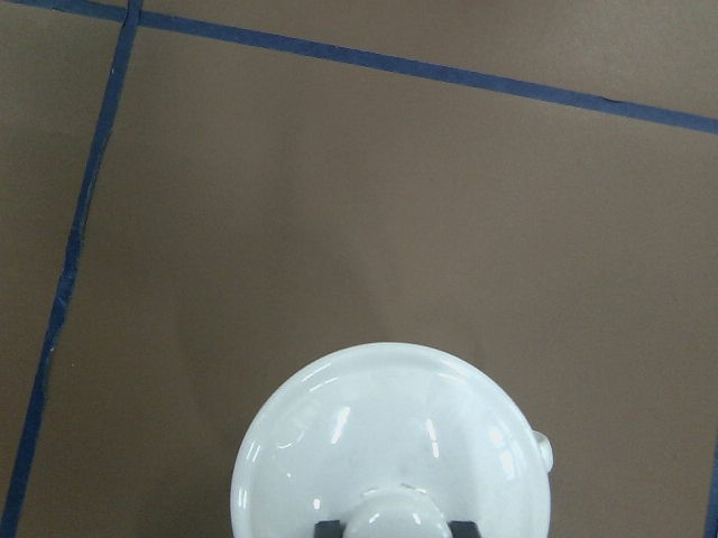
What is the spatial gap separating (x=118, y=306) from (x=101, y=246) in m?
0.038

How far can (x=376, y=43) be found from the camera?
1.058 feet

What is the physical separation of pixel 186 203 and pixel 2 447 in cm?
17.7

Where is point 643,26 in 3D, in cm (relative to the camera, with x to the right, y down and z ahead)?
(17.9, -15.4, 32.6)

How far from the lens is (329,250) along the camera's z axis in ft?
1.024

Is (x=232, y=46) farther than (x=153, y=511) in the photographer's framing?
Yes

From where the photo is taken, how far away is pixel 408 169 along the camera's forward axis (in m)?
0.316

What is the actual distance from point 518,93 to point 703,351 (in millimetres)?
191

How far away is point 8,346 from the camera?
1.000ft

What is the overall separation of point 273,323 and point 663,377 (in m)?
0.234

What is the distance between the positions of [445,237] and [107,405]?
0.730 ft

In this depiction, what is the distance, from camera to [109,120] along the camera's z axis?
0.316 meters

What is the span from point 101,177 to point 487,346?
253 mm

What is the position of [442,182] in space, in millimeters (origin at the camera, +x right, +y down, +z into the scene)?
(51, -54, 316)

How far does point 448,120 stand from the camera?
0.319 metres

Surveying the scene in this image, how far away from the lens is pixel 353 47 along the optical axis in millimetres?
322

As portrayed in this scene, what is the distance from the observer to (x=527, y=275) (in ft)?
1.025

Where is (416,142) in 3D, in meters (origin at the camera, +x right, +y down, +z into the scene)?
(0.035, -0.078, 0.317)

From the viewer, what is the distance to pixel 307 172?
31.5 cm

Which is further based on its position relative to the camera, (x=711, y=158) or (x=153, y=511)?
(x=711, y=158)
